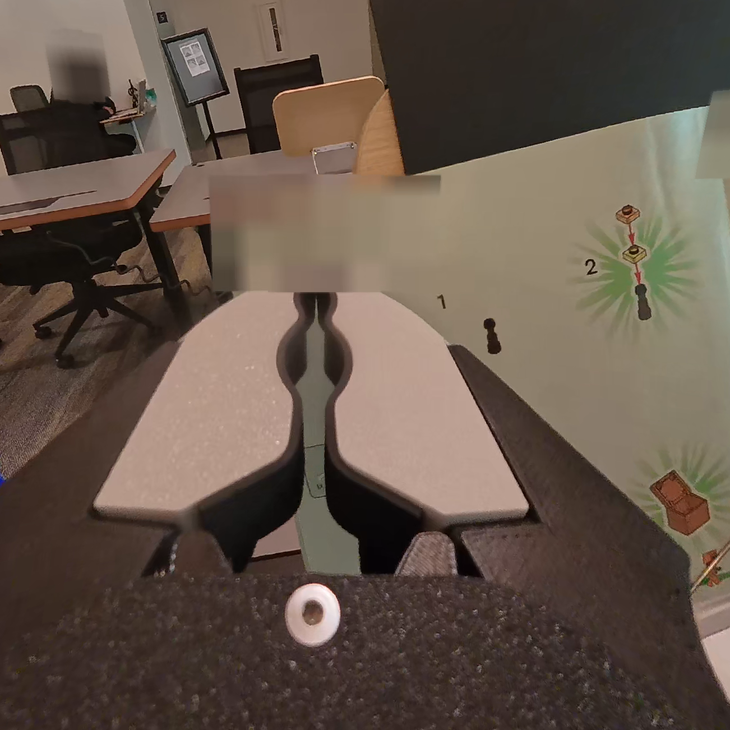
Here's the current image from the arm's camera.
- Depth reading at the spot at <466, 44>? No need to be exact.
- 6 inches or so.
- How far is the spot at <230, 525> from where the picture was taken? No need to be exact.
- About 3 inches.
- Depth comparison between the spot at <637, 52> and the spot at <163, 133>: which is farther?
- I'd go with the spot at <163, 133>.
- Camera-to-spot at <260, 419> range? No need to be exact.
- Its depth is about 3 inches.
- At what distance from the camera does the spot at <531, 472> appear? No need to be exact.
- Somewhere near 3 inches.
